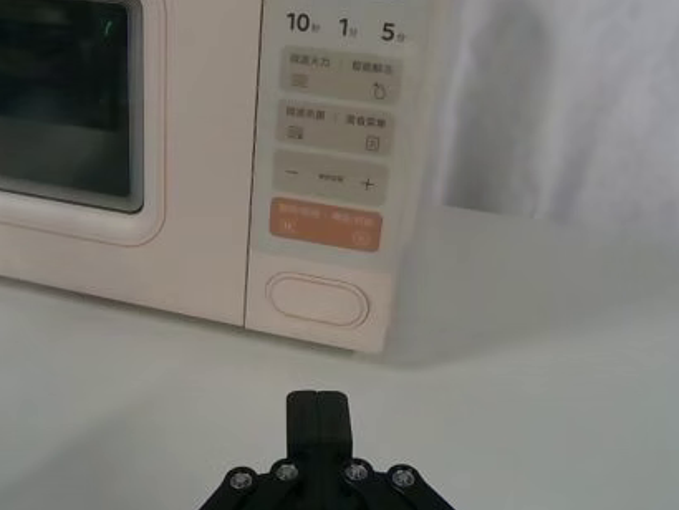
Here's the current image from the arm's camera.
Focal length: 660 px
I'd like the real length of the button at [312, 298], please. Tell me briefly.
I'd guess 5.8 centimetres.

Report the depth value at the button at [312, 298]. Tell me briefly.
36.6 centimetres.

